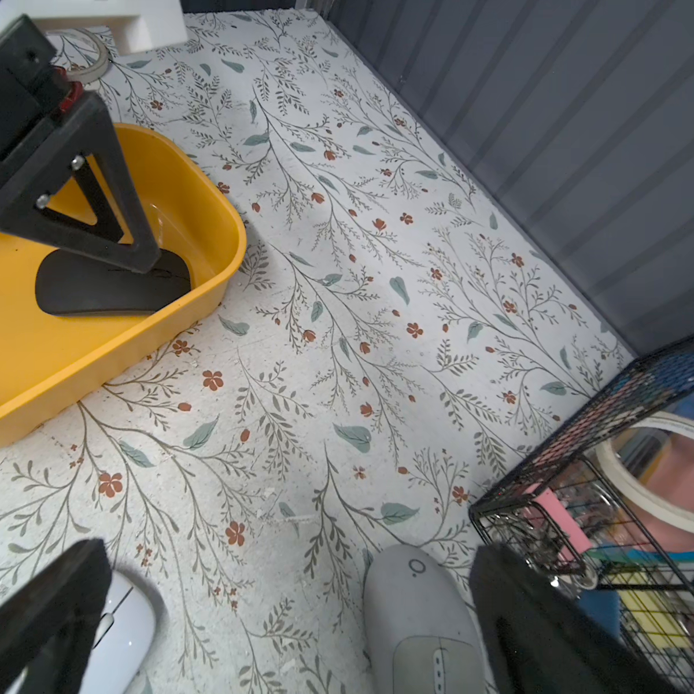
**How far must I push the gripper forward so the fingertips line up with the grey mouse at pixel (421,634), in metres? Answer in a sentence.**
The forward offset of the grey mouse at pixel (421,634) from the gripper's fingertips along the gripper's axis is 0.071 m.

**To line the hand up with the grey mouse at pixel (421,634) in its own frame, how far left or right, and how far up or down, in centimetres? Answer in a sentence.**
To center the grey mouse at pixel (421,634) on the tool axis, the gripper moves 7.4 cm to the right and 15.9 cm down.

